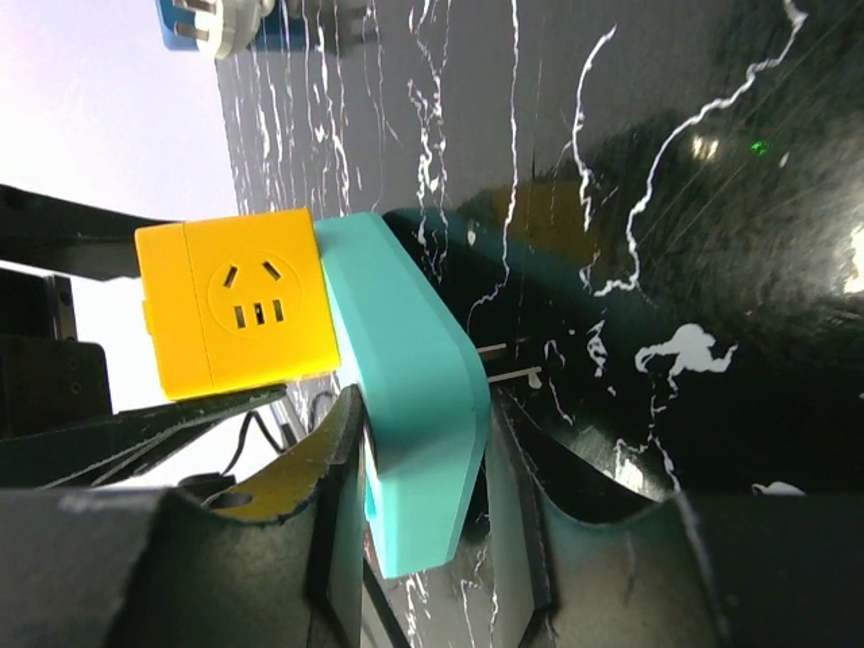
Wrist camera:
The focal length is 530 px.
> What's the minimum gripper opening that fits around the teal power strip at (x=415, y=365)?
0.030 metres.
> How long does the teal power strip at (x=415, y=365) measure from end to end?
0.140 metres.
> Which is the more distant of the teal power strip at (x=415, y=365) and the adapter at (x=238, y=317)?
The adapter.
> distance the teal power strip at (x=415, y=365) and the adapter at (x=238, y=317)
0.078 metres.
